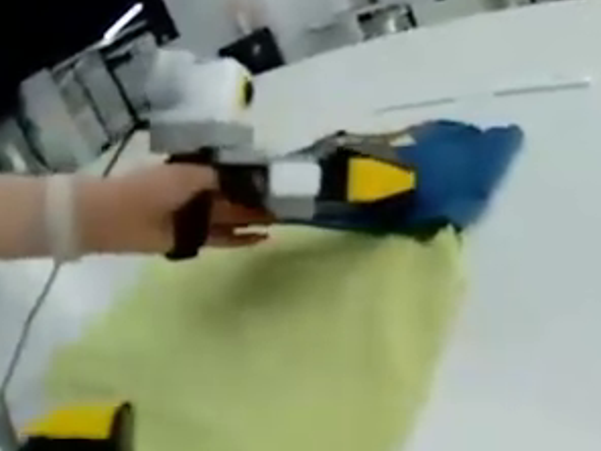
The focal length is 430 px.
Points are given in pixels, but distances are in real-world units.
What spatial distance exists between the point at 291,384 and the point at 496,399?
117mm

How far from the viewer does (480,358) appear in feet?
0.641

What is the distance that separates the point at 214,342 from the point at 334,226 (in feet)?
0.440

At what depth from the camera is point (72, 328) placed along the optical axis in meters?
0.448

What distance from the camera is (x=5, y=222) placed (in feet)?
0.851

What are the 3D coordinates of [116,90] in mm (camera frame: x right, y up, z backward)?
(-2740, 1917, -5621)

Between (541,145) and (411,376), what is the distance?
24.5 cm

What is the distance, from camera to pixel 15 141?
4.730 m

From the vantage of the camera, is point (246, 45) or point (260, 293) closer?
point (260, 293)

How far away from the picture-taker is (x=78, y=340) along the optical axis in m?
0.413

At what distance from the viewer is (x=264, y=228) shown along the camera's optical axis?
410mm

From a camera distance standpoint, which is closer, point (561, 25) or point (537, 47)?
point (537, 47)

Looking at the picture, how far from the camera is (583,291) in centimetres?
19.2

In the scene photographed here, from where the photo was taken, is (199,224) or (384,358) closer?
(384,358)

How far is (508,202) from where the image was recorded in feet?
0.934

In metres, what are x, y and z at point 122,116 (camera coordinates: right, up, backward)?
(-2.629, 1.537, -5.713)

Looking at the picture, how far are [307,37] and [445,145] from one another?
2.713 meters
